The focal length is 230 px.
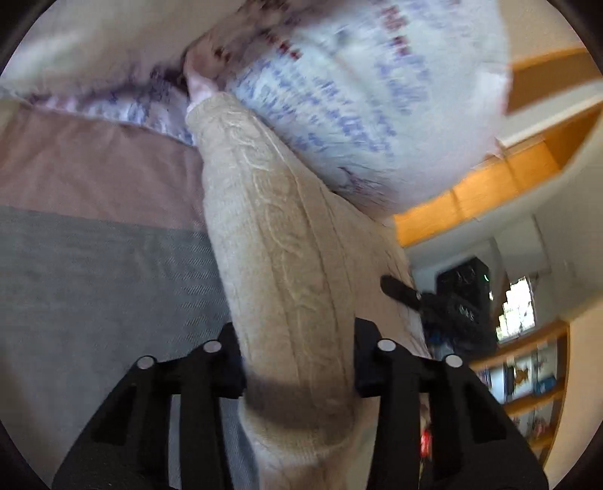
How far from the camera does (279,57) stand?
124mm

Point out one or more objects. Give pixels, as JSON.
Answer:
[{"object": "cream cable-knit sweater", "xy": [279, 241]}]

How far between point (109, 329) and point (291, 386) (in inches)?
3.20

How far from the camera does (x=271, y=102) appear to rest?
14.8 cm

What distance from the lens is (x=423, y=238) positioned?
1539 millimetres

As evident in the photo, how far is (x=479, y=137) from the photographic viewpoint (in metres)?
0.197

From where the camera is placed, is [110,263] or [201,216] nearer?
[110,263]

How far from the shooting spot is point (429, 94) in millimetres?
146

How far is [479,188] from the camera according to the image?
3.985 ft

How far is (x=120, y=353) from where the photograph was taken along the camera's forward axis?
0.071 m

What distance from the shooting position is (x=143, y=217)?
0.103 m

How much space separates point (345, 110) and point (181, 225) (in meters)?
0.150

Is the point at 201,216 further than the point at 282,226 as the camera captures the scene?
Yes

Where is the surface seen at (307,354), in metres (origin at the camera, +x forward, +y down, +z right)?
(0.078, 0.038, 0.003)

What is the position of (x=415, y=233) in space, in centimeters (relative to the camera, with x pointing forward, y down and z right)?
(154.1, -11.6, 84.8)

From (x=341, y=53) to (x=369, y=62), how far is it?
22 mm

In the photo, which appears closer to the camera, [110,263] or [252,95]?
[110,263]

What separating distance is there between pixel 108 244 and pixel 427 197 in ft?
1.183
